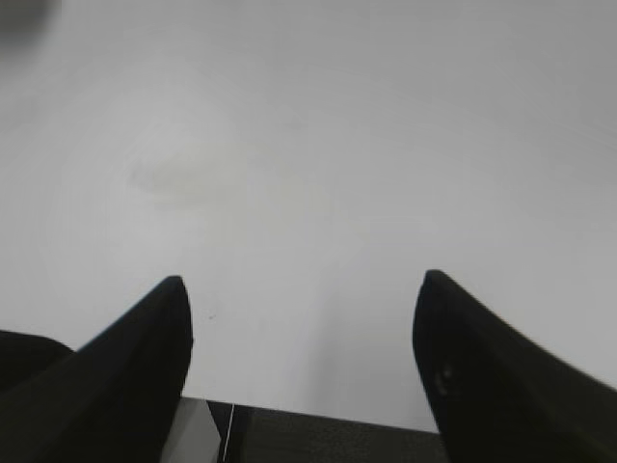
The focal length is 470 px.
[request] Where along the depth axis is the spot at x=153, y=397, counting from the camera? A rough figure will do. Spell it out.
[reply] nine centimetres
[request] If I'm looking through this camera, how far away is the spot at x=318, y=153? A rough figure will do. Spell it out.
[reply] thirty-one centimetres
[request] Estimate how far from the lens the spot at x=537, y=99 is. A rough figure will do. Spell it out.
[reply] thirty-two centimetres
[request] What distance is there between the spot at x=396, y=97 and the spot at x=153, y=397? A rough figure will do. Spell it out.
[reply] twenty-six centimetres
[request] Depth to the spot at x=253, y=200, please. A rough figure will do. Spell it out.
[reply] thirty centimetres
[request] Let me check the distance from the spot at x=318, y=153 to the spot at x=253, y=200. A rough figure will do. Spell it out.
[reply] five centimetres
